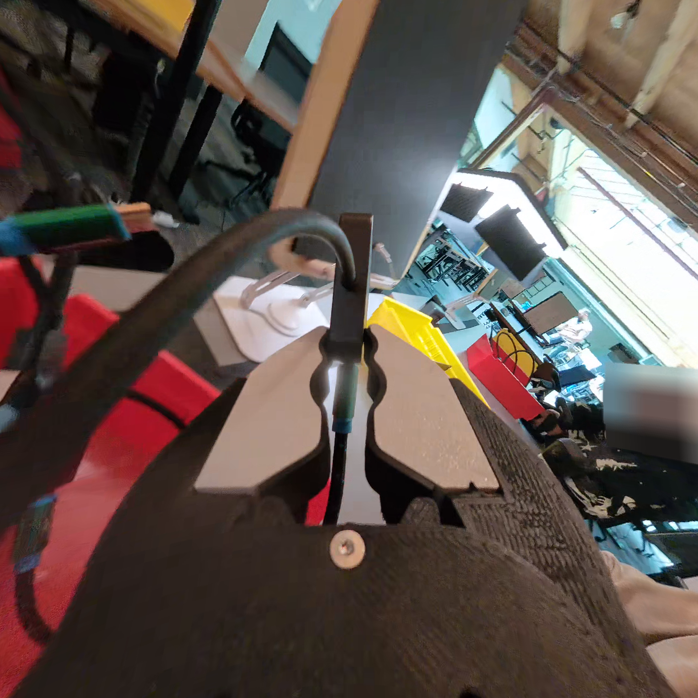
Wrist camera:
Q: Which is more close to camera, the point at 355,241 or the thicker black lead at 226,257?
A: The thicker black lead at 226,257.
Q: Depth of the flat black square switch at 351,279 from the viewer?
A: 11.3 centimeters.
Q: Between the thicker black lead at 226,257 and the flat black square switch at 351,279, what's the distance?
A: 6.2 centimeters.
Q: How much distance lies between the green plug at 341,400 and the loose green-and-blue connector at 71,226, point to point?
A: 11.3 centimeters.
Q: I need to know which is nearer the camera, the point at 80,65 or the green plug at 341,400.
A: The green plug at 341,400.
